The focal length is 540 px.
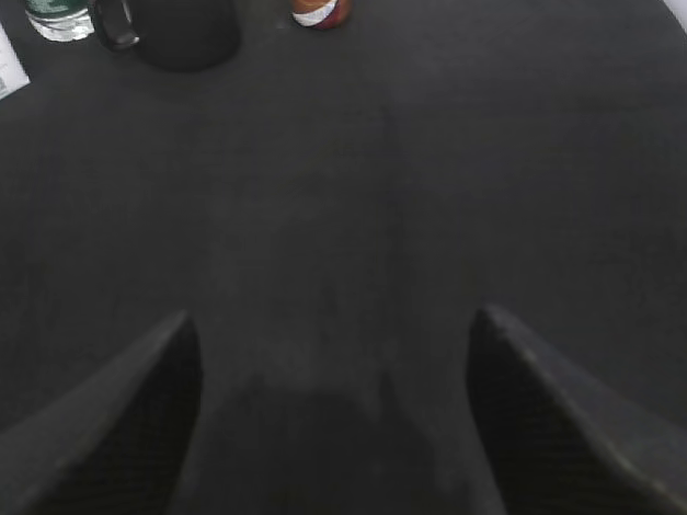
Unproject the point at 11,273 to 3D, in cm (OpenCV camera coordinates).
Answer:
(-18.7, 0.9, 30.6)

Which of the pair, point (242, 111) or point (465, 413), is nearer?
point (465, 413)

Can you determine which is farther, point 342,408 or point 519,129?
point 519,129

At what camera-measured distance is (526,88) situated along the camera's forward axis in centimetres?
38.9

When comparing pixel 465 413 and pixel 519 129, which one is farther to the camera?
pixel 519 129

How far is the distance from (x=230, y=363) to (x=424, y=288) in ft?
0.354

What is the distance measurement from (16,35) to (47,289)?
0.902 ft

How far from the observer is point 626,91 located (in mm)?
383

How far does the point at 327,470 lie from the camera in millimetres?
238

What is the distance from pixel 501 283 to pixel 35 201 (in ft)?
0.939

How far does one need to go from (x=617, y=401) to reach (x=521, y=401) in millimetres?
16

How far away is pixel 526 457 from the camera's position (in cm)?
8.8

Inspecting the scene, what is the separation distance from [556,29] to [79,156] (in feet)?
1.232

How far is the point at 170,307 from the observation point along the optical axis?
290mm

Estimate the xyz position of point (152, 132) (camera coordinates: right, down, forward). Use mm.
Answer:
(-133, -88, 374)

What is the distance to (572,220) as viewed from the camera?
0.315 meters

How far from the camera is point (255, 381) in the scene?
26.3 cm

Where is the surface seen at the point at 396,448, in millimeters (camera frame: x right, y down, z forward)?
(23, 84, 242)

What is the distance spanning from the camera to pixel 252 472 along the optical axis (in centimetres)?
23.8

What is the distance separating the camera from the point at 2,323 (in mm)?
287

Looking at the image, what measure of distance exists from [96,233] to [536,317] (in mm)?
253
